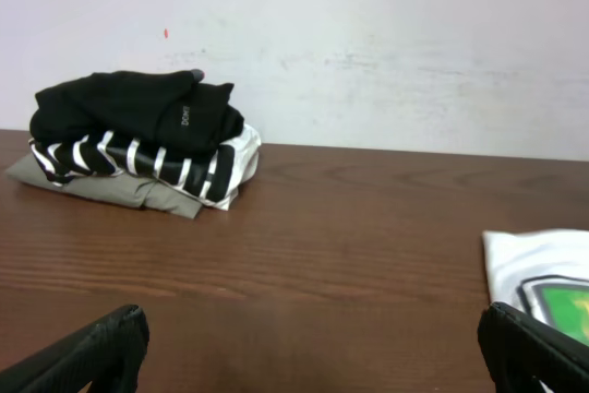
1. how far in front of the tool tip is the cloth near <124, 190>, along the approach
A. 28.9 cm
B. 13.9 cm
A. 28.9 cm
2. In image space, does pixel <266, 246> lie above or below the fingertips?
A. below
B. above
B. above
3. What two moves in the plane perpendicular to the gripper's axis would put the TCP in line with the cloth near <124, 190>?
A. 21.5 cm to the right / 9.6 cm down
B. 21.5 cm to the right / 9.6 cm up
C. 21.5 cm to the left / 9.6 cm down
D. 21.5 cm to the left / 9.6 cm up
C. 21.5 cm to the left / 9.6 cm down
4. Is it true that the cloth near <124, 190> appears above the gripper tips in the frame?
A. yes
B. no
A. yes
